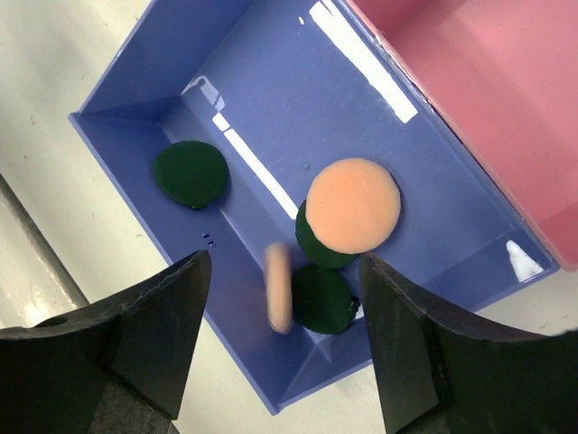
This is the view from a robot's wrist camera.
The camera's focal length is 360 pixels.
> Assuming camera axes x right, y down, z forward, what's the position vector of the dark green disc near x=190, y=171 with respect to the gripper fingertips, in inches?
[-2.8, -2.0, 4.1]
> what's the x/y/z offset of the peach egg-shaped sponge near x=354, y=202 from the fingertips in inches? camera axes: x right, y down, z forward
[1.6, -1.0, 2.6]
